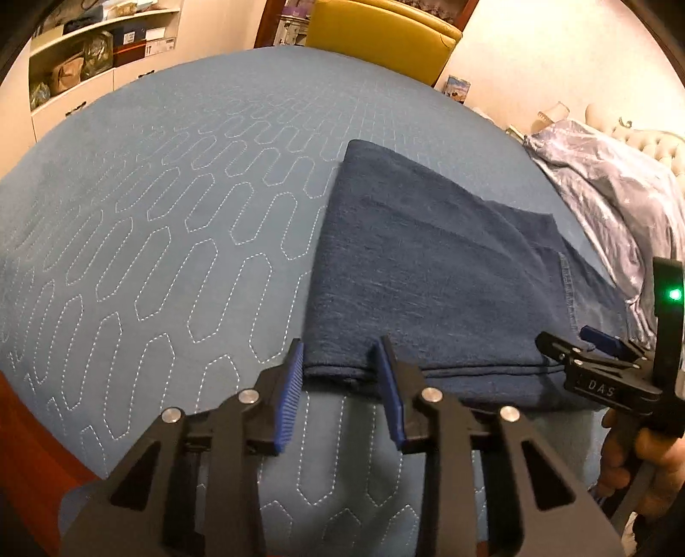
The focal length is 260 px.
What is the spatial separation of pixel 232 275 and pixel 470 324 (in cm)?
14.7

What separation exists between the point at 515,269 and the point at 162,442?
27.0cm

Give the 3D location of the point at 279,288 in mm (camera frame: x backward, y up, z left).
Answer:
(-143, -4, 35)

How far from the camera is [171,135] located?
0.646 feet

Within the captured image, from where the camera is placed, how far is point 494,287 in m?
0.18

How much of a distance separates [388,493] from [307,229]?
164 mm

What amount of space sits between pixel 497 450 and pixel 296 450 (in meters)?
0.08

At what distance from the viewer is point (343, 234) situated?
0.16 meters

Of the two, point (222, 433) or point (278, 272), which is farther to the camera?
point (278, 272)

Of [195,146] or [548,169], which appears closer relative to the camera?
[195,146]

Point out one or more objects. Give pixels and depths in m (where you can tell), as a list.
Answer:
- yellow chair (385, 38)
- blue quilted bedspread (150, 214): 0.141 m
- jeans (428, 266): 0.170 m

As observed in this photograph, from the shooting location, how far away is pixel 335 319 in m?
0.13

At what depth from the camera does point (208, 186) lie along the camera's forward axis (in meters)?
0.17

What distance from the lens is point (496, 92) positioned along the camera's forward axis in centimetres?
150.2

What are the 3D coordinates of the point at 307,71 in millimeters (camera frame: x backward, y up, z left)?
(-501, 522, 86)

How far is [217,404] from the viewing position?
0.321 feet

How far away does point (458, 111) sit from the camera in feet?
2.81

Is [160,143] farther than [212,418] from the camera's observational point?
Yes
